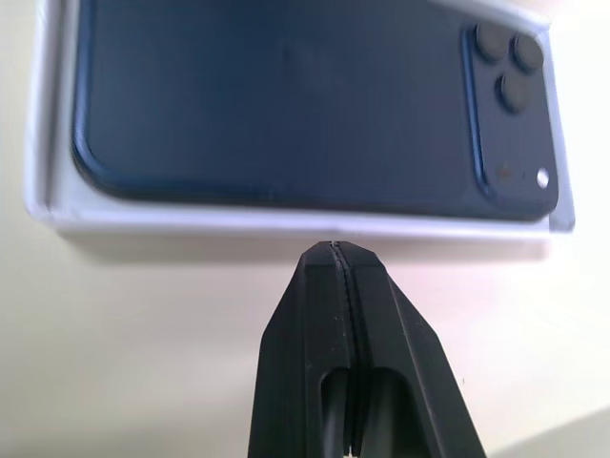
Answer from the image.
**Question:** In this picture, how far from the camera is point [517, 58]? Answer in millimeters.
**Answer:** approximately 146 mm

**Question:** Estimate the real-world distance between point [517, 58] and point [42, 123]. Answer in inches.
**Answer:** approximately 6 in

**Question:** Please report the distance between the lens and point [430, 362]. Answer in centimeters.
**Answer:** approximately 6 cm

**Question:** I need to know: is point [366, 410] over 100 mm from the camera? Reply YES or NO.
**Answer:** NO

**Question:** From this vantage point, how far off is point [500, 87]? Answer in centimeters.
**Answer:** approximately 14 cm

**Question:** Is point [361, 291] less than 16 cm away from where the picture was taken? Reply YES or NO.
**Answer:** YES

